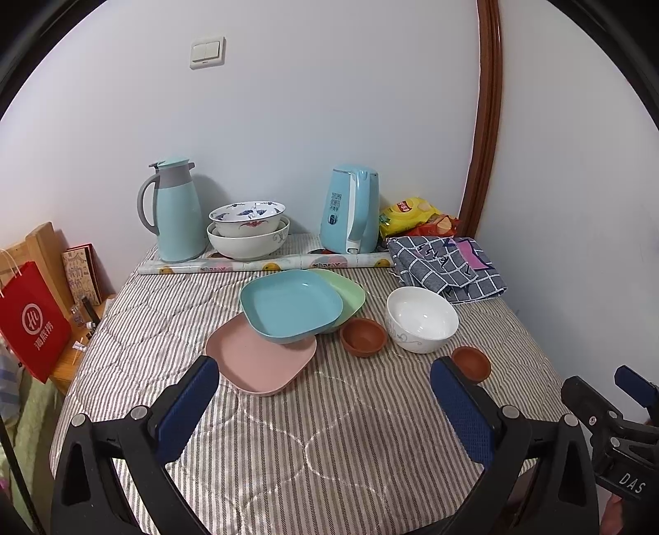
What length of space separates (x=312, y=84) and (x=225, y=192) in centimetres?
37.2

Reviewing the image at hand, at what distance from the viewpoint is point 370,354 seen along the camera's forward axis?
0.352m

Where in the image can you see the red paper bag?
[33,321]

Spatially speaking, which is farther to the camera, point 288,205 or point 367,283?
point 288,205

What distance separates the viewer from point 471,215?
731mm

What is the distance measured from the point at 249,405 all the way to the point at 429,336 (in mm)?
299

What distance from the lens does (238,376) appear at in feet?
1.062

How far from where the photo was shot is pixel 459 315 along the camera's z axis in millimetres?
463

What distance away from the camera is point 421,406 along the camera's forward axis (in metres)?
0.301

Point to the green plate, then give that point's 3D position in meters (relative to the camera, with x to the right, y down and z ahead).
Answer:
(346,288), at (0.039, 0.005, 0.481)

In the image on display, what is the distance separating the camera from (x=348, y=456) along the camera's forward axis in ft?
0.806

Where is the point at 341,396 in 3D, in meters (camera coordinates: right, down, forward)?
(0.020, 0.146, 0.314)

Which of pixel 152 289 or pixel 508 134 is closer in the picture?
pixel 152 289

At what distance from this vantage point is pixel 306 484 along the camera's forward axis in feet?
0.704

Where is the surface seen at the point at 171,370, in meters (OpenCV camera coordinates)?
(-0.232, 0.126, 0.315)

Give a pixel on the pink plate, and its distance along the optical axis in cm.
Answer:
(260, 362), 34.7 cm

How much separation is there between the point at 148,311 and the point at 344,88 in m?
0.693

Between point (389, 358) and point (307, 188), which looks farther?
point (307, 188)

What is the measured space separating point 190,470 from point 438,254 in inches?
24.30

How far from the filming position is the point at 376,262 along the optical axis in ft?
1.860
